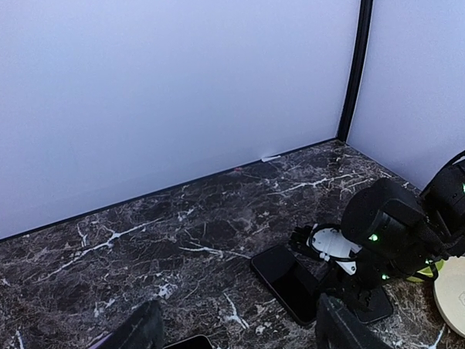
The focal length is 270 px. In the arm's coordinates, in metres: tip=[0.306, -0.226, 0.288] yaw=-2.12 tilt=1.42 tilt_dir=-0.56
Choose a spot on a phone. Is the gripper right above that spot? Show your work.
Phone: pixel (285, 276)
Where the gripper would land: below the image
Error right in the image ≈ 0.090 m
Error up in the image ≈ 0.205 m
Image right, in the arm's axes = (cos(yaw), sin(yaw)) = (cos(-2.12), sin(-2.12)) = (-0.522, -0.853)
Image up, in the arm's axes = (-sin(yaw), cos(yaw)) = (0.853, -0.522)
Move = error right · image right + error up · image up = 0.090 · (-0.522, -0.853) + 0.205 · (0.853, -0.522) = (0.128, -0.184) m
Goal = tip + move = (0.306, -0.226) + (0.128, -0.184) = (0.434, -0.410) m
Length of the move = √(0.128² + (-0.184)²) = 0.224 m
Lined up (within 0.02 m)? 0.224 ≥ 0.02, so no
